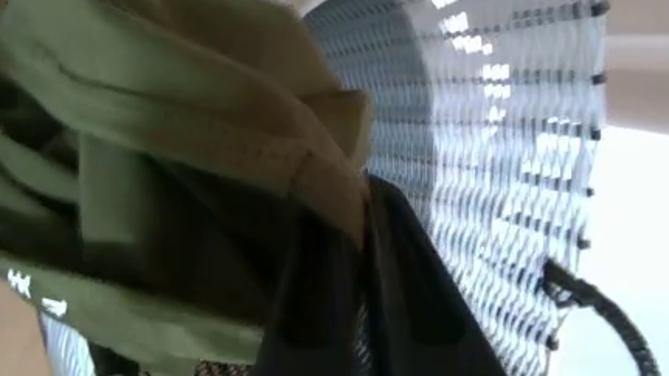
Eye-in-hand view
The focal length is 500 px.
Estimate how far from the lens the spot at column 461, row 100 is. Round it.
42 centimetres
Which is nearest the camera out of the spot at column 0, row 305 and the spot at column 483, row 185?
the spot at column 483, row 185
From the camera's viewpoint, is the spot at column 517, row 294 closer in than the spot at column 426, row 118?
yes
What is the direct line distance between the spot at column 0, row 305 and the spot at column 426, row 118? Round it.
52 centimetres
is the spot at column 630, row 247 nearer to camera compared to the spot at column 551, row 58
no
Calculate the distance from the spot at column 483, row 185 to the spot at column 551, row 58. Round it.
11 centimetres
